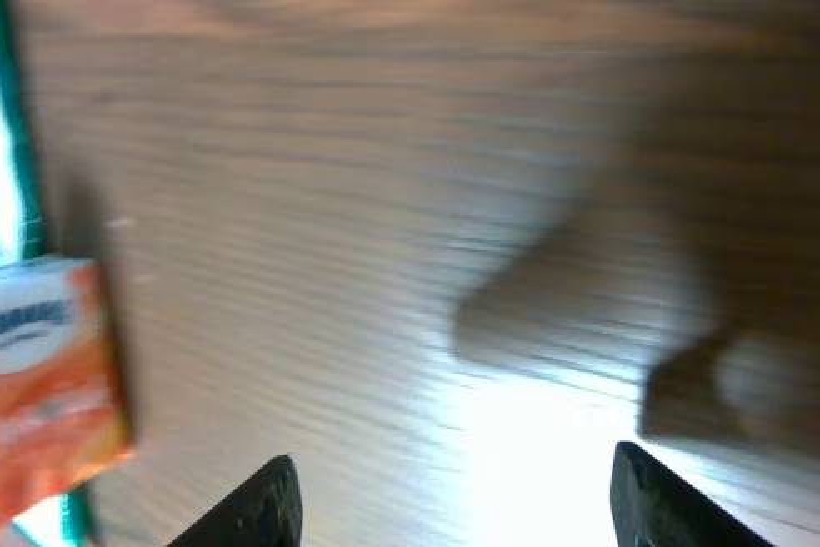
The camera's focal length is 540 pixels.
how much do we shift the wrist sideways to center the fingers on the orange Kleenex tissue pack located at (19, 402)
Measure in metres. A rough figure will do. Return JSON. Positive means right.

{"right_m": -0.12}

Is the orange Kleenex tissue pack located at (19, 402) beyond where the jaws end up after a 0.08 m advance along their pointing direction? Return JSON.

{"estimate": false}

